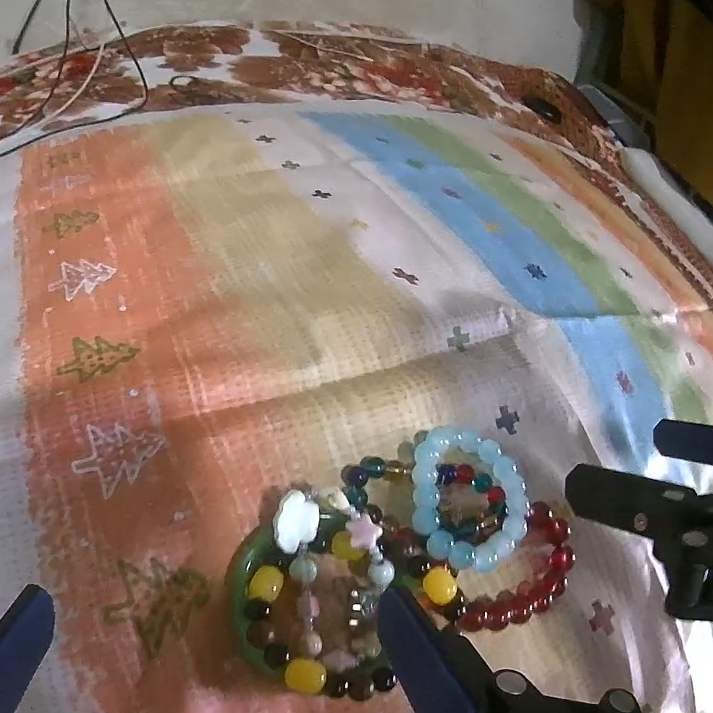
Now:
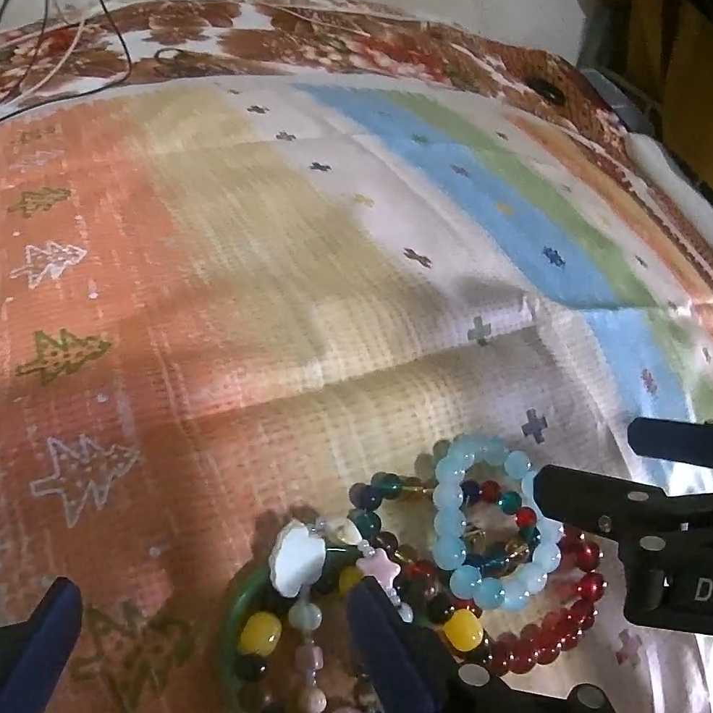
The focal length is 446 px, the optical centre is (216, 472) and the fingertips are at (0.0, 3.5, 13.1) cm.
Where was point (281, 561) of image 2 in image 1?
[282, 522]
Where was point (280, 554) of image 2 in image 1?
[281, 516]
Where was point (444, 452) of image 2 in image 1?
[422, 439]
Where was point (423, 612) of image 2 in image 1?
[403, 569]
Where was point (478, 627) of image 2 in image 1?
[452, 584]
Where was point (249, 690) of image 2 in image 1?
[255, 628]
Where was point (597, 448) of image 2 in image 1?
[568, 440]
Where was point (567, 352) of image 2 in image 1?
[540, 356]
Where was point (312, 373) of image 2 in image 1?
[310, 374]
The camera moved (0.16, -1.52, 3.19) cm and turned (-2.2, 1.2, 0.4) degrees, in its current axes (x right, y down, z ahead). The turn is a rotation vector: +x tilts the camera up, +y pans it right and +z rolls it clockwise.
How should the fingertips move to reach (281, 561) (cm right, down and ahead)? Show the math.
Same point in image 1: (282, 522)
Lens distortion: small
With the camera's turn undone = (282, 522) rotated by (2.2, -1.2, -0.4) degrees = (273, 504)
Shift in y = 504 - 561 = -57 px
Pixels from centre = 504 - 472 = 32 px
Depth = (focal length * move down - pixels from centre * move ahead) / shift = (446 * (-1.52) - 32 * 3.19) / (-57) = (-677.92 - 102.08) / (-57) = -780 / (-57) = 13.7 cm
Right of the camera = (x - centre x) * depth / focal length = (281 - 216) * 13.7 / 446 = 2.0 cm
Down from the camera = (y - centre y) * depth / focal length = (561 - 472) * 13.7 / 446 = 2.7 cm
Offset = (right, down, depth) - fingertips = (2.0, 2.7, 13.7) - (0.0, 3.5, 13.1) = (2.0, -0.8, 0.6) cm
If I closed now, would that point be between the fingertips? maybe
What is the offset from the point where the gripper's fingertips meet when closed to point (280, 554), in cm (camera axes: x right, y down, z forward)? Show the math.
Same point in image 1: (281, 516)
Lens distortion: small
With the camera's turn undone = (281, 516) rotated by (2.2, -1.2, -0.4) degrees = (272, 498)
Shift in y = 498 - 554 = -56 px
Pixels from centre = 498 - 472 = 26 px
Depth = (focal length * move down - pixels from centre * move ahead) / shift = (446 * (-1.52) - 26 * 3.19) / (-56) = (-677.92 - 82.94) / (-56) = -760.86 / (-56) = 13.6 cm
Right of the camera = (x - centre x) * depth / focal length = (280 - 216) * 13.6 / 446 = 2.0 cm
Down from the camera = (y - centre y) * depth / focal length = (554 - 472) * 13.6 / 446 = 2.5 cm
Offset = (right, down, depth) - fingertips = (2.0, 2.5, 13.6) - (0.0, 3.5, 13.1) = (2.0, -1.0, 0.5) cm
If I closed now, would that point be between the fingertips? maybe
